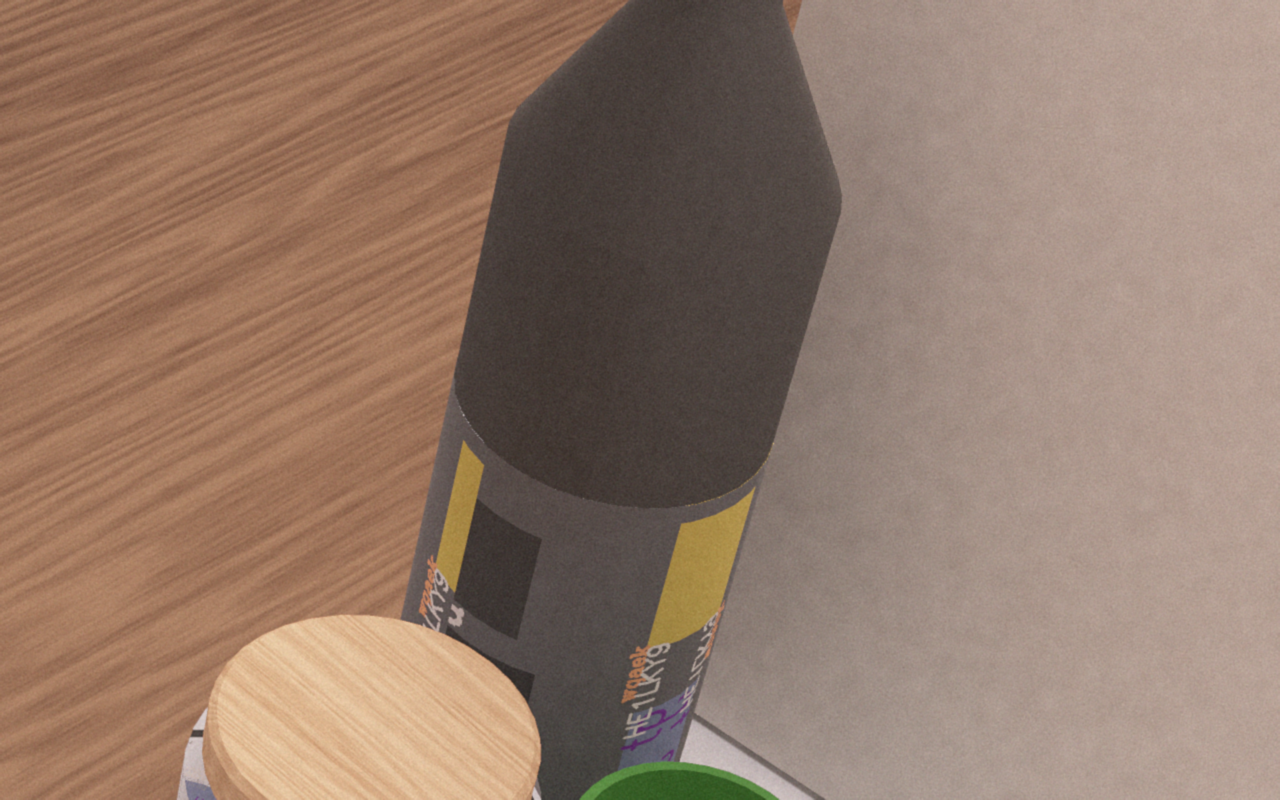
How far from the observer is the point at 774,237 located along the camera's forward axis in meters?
0.863

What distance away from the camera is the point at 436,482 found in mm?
944

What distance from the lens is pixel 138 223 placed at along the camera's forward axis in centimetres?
247.6

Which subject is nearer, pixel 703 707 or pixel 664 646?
pixel 664 646

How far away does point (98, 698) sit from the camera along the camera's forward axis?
6.880 ft

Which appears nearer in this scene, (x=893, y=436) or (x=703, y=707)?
(x=893, y=436)

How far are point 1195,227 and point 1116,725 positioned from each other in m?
0.160

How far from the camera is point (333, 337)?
241.9cm

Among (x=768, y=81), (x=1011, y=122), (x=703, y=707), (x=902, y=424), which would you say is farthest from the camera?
(x=703, y=707)

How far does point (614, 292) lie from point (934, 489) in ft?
0.509

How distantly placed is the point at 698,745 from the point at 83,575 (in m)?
1.171

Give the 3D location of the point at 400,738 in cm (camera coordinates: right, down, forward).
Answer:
(-5.8, 8.2, 84.4)

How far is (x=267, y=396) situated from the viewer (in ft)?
7.722

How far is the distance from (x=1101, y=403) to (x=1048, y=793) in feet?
0.433

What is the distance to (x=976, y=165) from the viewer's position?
0.924 meters

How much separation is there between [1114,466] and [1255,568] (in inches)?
1.83

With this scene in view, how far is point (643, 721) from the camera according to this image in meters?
0.960

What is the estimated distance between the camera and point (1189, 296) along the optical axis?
901mm

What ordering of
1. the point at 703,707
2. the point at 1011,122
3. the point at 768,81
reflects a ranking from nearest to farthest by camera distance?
the point at 768,81 < the point at 1011,122 < the point at 703,707

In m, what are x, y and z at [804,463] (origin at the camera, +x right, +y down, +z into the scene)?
(0.047, 0.018, 1.004)

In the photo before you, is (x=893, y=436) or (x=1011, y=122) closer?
(x=1011, y=122)

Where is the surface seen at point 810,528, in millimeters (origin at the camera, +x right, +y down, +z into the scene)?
(50, 37, 1013)

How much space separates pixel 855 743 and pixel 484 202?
5.165 ft
